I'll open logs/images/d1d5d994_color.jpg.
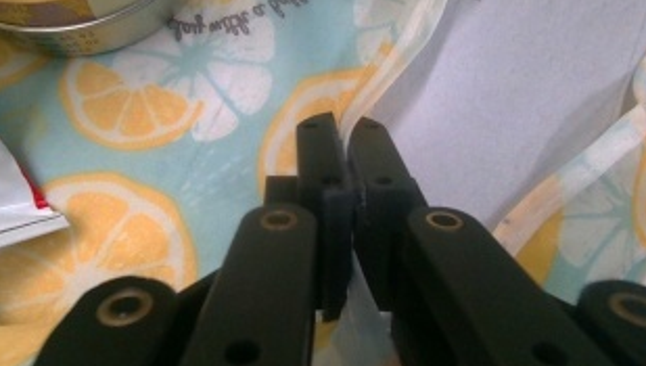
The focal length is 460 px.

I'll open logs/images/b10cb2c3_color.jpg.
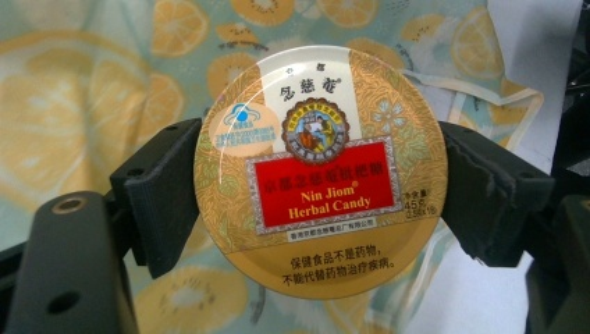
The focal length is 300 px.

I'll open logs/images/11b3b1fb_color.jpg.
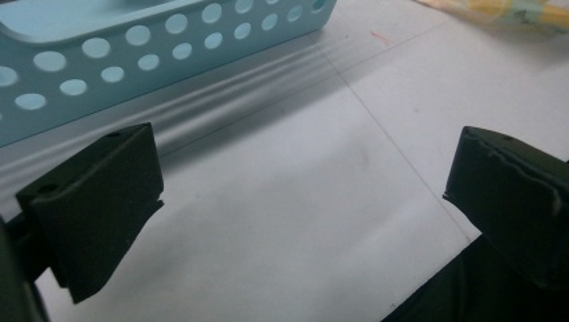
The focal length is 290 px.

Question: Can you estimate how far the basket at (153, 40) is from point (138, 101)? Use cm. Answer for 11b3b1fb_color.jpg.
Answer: 3.9

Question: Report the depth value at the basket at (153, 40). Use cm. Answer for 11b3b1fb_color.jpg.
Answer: 11.3

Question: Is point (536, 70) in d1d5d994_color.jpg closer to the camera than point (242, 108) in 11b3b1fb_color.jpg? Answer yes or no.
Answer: yes

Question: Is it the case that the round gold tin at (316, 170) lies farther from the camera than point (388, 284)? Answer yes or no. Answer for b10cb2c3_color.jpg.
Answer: no

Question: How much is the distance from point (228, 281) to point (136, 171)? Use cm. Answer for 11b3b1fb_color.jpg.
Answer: 6.7

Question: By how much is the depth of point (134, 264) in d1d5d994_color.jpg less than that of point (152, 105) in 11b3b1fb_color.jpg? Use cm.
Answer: 4.0

